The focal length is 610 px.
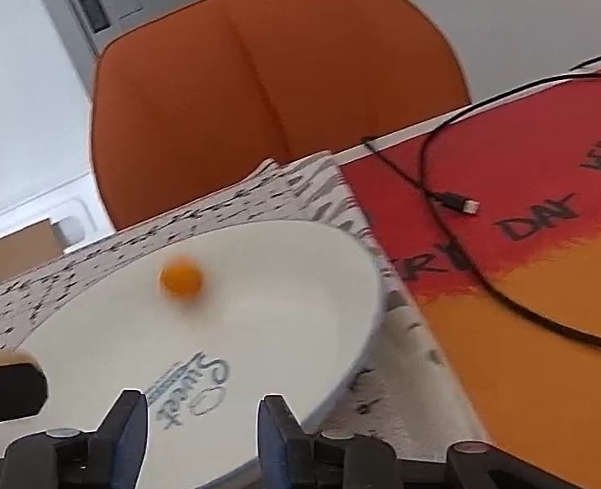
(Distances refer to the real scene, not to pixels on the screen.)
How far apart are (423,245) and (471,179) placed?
8.2 centimetres

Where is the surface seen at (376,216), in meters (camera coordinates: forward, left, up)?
(0.404, -0.050, 0.019)

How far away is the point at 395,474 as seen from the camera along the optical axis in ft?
0.28

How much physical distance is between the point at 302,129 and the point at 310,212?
1.314ft

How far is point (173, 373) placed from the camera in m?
0.31

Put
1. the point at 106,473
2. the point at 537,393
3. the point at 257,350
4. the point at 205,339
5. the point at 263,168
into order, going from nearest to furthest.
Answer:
the point at 106,473 < the point at 537,393 < the point at 257,350 < the point at 205,339 < the point at 263,168

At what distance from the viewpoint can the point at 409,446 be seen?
0.22 m

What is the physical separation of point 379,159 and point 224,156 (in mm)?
326

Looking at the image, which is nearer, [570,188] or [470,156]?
[570,188]

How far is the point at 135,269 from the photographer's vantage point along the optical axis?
1.171ft

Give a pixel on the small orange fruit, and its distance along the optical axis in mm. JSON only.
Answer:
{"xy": [182, 277], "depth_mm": 343}

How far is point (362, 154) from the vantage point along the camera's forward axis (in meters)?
0.51

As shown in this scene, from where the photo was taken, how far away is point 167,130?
0.73 meters

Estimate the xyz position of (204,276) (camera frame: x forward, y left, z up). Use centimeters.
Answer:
(34.6, 5.4, -1.8)

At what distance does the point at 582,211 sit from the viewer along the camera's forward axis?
1.078 feet

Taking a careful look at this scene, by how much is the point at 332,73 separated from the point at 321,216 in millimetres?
432

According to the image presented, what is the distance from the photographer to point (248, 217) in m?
0.44

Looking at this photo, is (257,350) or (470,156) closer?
(257,350)
